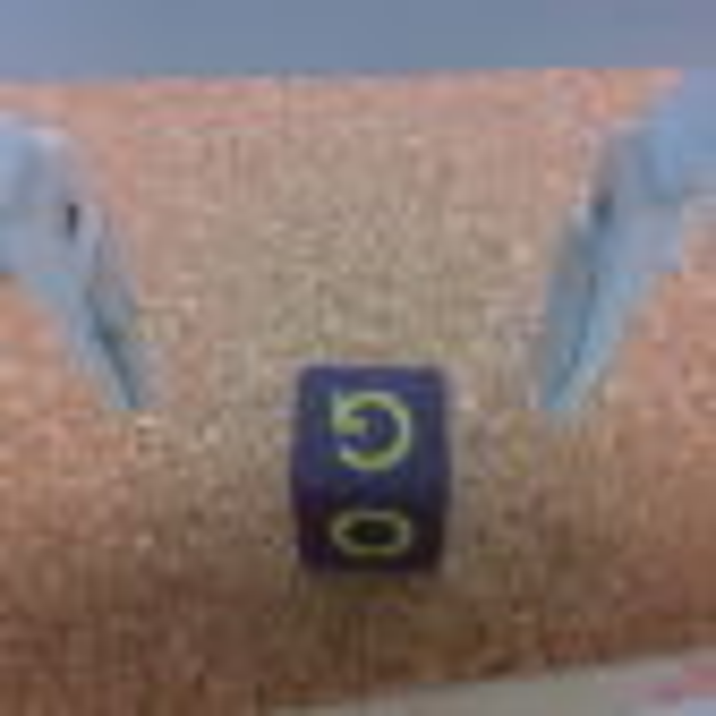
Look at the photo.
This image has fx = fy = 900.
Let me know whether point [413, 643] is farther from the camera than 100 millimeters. Yep
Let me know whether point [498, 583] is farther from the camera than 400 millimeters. Nope
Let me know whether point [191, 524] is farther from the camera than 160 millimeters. Yep
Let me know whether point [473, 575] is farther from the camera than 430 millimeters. Nope
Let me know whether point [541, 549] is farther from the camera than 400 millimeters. Nope
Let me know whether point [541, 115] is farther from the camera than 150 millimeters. Yep
